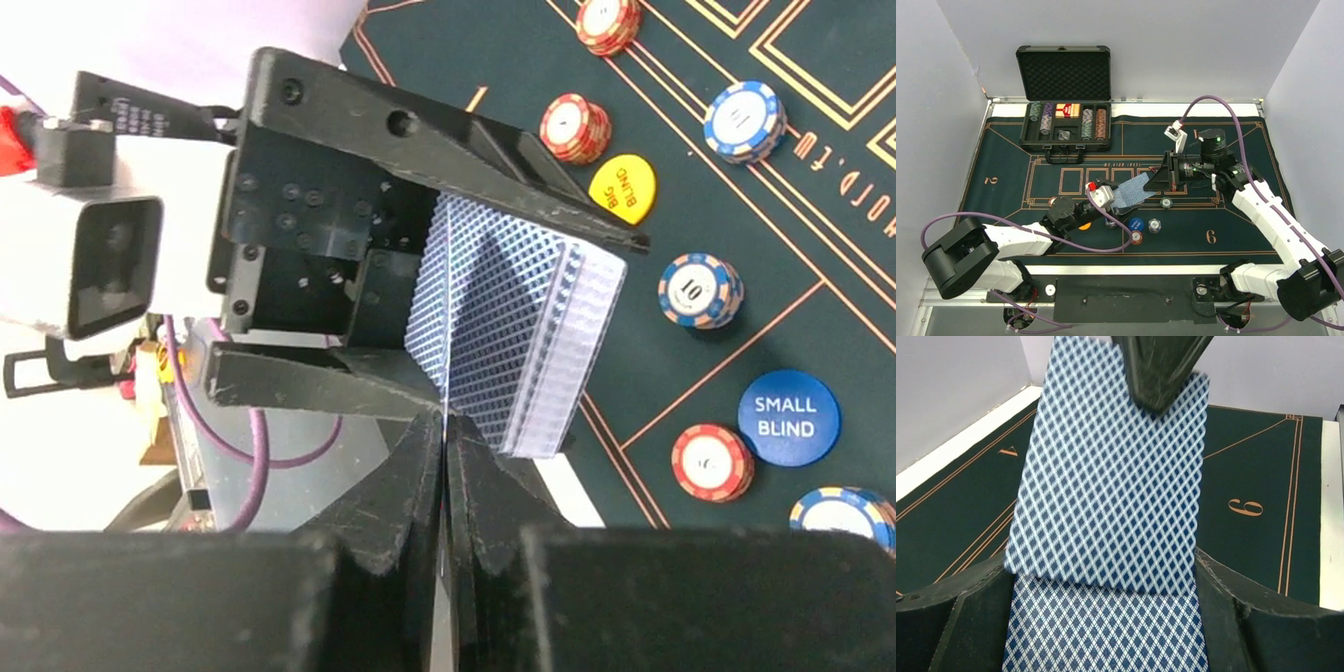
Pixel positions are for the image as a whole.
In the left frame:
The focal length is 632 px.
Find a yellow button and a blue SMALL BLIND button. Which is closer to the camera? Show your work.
Yellow button: pixel (622, 189), depth ≈ 40.2 cm
Blue SMALL BLIND button: pixel (786, 418), depth ≈ 31.7 cm
Comparison: 31.7 < 40.2
Closer to the camera: blue SMALL BLIND button
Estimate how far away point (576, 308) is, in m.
0.17
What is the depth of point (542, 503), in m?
0.09
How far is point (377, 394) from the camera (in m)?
0.21
